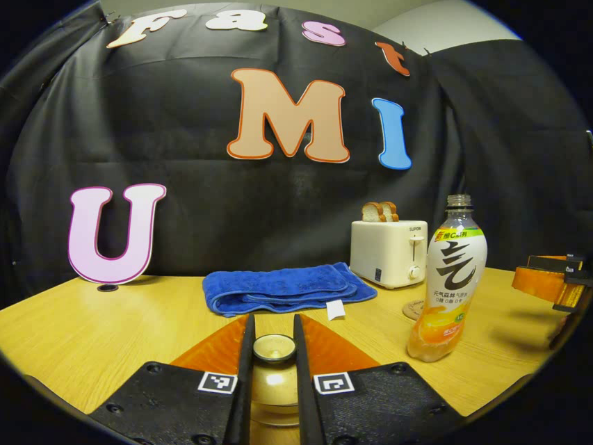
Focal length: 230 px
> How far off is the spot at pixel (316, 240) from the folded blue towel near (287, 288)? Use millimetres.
About 256mm.
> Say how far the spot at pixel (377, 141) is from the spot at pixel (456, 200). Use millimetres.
I get 564mm.
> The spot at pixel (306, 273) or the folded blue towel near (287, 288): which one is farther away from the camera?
the spot at pixel (306, 273)
